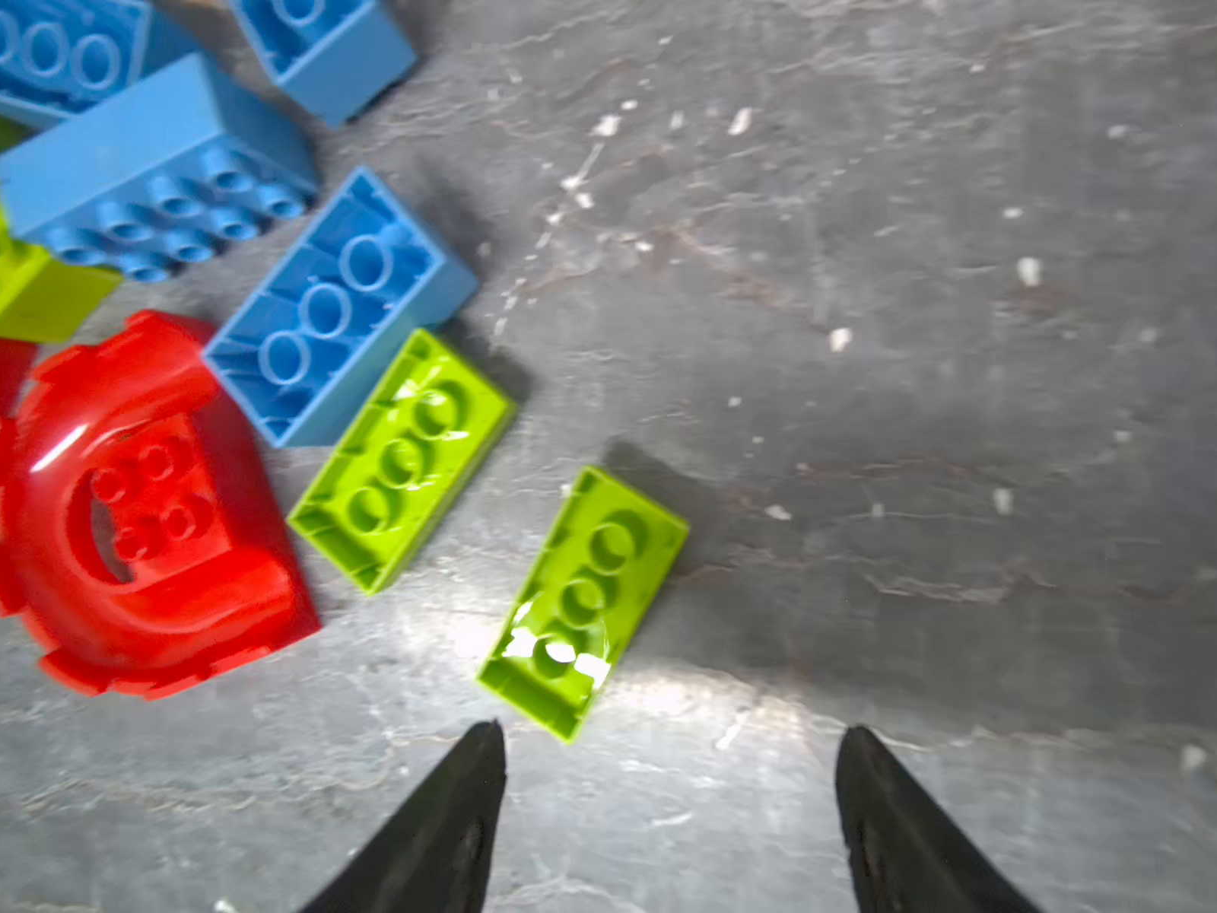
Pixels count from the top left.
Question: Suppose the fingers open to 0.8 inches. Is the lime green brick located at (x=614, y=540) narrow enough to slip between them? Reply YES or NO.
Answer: NO

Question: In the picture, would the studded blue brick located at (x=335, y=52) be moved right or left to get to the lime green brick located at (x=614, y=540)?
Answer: right

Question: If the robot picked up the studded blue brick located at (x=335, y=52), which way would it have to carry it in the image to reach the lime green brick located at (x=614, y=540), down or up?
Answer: down

